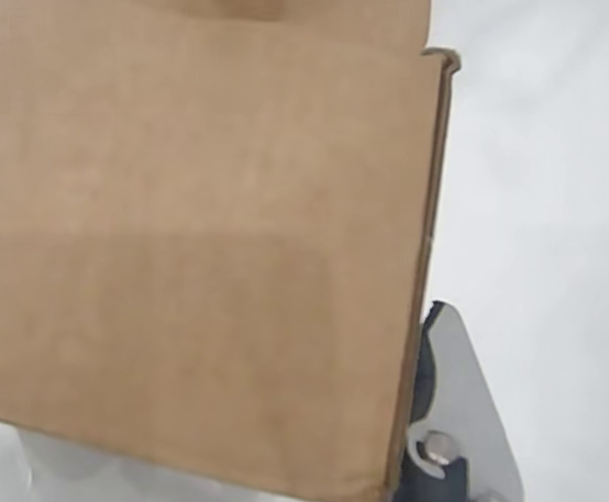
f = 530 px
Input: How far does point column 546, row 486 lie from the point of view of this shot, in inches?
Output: 6.7 inches.
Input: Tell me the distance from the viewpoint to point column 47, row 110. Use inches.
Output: 3.3 inches.
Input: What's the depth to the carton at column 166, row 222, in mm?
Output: 81 millimetres.
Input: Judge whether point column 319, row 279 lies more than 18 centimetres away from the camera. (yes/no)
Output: No.
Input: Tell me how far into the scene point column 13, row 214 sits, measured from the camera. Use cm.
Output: 7.6 centimetres.
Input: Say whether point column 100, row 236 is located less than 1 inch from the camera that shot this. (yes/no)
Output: No.
